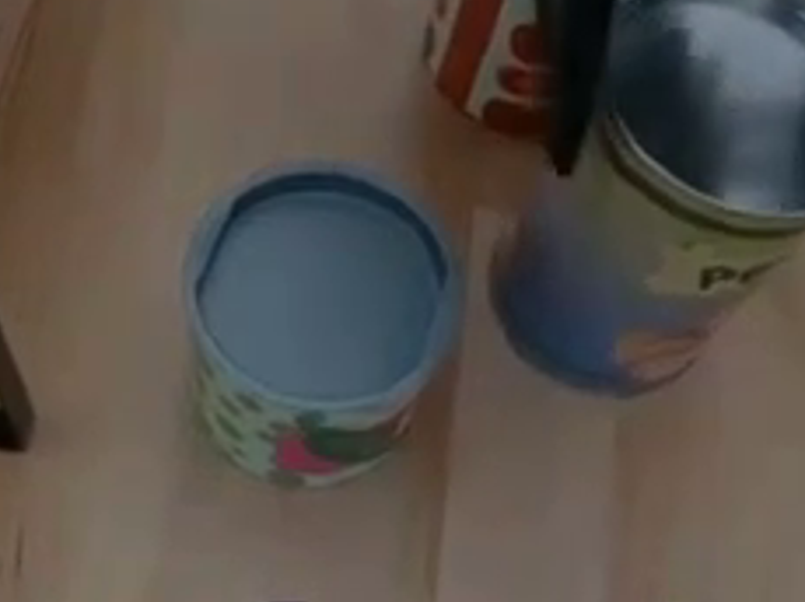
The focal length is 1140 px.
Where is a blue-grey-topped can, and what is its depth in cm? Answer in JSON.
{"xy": [323, 271], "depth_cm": 26.9}
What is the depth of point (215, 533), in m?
0.30
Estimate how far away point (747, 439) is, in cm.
32.9
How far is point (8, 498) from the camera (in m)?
0.29
